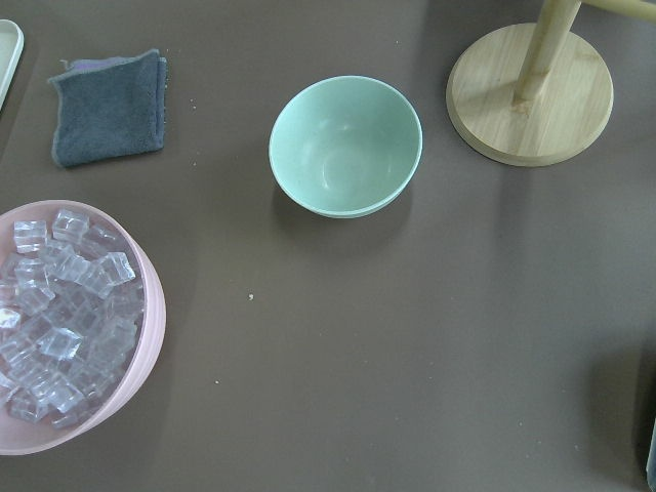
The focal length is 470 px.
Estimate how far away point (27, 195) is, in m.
0.521
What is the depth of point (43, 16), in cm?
59.3
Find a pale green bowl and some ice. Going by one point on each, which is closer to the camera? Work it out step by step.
Pale green bowl: pixel (344, 144), depth ≈ 46.3 cm
Ice: pixel (31, 233), depth ≈ 40.8 cm
Depths: 40.8 < 46.3
Answer: ice
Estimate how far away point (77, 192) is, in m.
0.512
